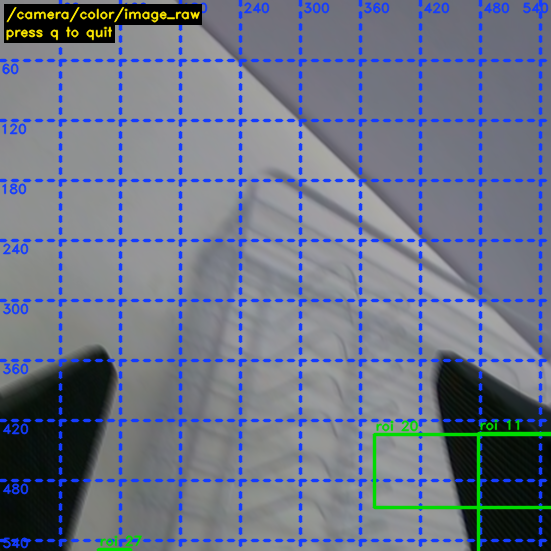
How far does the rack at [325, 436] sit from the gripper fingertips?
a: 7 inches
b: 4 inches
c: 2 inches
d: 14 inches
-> d: 14 inches
